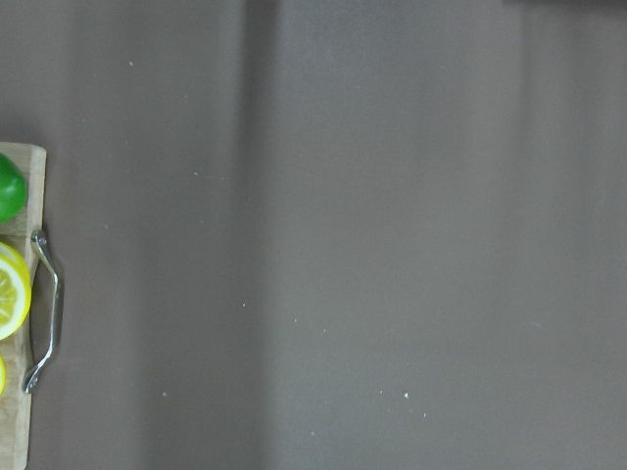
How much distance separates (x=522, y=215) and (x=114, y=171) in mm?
297

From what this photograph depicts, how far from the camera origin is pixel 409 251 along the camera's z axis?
0.33 meters

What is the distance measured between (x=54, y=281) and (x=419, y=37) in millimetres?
317

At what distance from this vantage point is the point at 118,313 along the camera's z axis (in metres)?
0.33

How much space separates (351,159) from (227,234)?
105 mm

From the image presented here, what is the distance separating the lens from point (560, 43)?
0.32 m

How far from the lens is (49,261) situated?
0.33m

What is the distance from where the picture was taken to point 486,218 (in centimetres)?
32.6

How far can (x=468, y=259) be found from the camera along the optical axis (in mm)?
328

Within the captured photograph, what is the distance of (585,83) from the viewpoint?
322 millimetres

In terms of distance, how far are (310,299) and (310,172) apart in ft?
0.30

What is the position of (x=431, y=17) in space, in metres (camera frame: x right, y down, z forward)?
(0.083, -0.154, 0.321)

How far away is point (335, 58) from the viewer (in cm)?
32.3

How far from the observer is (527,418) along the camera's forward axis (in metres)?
0.33

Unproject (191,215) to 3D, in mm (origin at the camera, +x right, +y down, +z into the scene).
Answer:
(-89, -13, 329)

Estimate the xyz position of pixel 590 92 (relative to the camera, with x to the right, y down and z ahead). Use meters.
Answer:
(0.197, -0.101, 0.323)

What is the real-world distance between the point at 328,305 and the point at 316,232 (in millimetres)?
54

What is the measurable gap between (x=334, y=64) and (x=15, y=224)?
0.25 metres
